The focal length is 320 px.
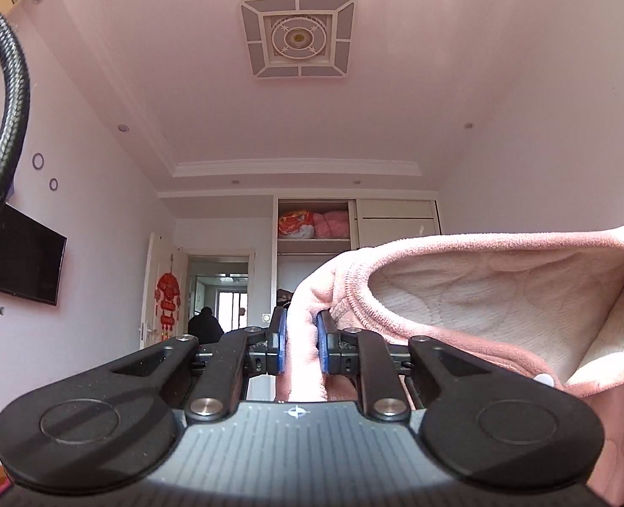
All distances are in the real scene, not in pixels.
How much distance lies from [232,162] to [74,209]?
4.596ft

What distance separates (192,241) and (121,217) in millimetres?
1137

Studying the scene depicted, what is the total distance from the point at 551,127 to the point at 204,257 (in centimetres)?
328.8

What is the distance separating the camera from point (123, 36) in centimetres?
118.7

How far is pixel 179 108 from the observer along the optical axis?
1.85 metres

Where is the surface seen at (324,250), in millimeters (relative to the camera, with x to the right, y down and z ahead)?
(113, -30, 2934)

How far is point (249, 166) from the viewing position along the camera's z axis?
2.57 metres

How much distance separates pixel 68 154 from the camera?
4.602ft

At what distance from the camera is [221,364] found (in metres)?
0.08

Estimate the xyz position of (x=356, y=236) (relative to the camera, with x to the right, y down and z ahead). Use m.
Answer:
(0.401, -0.154, 2.830)

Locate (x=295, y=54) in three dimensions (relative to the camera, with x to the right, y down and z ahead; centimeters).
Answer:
(-8.0, -104.8, 141.9)

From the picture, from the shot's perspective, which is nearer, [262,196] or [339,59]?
[339,59]

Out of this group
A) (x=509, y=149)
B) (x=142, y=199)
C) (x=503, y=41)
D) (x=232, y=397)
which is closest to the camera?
(x=232, y=397)

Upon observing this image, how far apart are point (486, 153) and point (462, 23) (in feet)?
3.47

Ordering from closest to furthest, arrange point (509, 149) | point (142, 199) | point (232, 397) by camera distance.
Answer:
point (232, 397)
point (509, 149)
point (142, 199)

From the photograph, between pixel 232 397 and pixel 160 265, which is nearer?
pixel 232 397

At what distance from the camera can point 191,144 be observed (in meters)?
2.25

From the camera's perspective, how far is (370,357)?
0.269 ft

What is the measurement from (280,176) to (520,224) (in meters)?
1.92

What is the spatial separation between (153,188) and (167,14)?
1.78 meters

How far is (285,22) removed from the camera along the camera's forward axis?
47.49 inches

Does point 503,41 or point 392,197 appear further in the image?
point 392,197

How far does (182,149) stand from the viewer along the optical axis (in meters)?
2.30
